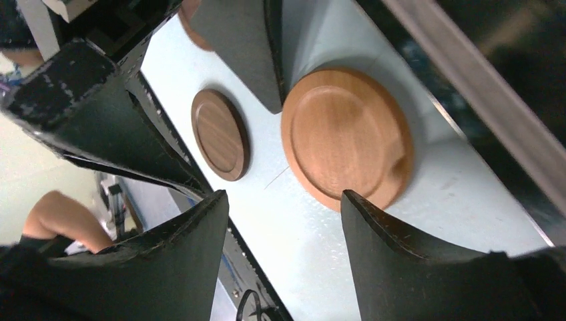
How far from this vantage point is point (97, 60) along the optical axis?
0.206ft

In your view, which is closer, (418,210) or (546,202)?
(546,202)

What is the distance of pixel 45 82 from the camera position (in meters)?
0.057

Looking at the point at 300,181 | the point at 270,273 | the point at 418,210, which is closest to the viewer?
the point at 418,210

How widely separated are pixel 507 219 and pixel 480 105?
2.00 inches

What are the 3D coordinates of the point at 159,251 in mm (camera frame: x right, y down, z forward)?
(-32, 23, 72)

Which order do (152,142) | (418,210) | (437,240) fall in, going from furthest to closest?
1. (418,210)
2. (152,142)
3. (437,240)

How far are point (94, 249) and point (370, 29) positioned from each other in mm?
964

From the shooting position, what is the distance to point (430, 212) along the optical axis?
146mm

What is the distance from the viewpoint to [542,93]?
0.099 metres

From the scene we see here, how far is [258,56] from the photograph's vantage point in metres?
0.162

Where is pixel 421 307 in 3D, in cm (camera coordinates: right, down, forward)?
(3.1, 3.3, 6.4)

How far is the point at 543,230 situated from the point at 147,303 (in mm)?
136

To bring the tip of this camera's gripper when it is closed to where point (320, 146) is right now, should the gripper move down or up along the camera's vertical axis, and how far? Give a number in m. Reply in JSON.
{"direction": "up", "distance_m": 0.027}

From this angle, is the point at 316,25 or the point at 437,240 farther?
the point at 316,25

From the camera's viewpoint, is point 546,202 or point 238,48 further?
point 238,48

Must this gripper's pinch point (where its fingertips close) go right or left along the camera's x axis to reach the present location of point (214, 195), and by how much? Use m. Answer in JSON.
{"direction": "left", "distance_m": 0.032}

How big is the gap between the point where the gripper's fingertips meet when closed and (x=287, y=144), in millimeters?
57

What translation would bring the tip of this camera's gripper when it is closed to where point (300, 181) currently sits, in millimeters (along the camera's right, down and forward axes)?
(11, -3, 54)

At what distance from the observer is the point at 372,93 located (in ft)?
0.458

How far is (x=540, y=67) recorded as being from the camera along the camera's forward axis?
0.318 feet

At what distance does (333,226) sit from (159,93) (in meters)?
0.273

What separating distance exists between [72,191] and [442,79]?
4.017ft

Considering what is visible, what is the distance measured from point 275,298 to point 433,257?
0.285 metres

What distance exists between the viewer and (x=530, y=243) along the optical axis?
11.8cm

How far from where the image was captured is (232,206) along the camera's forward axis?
31.3 centimetres

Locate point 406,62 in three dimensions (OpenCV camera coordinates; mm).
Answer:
(51, -41, 120)
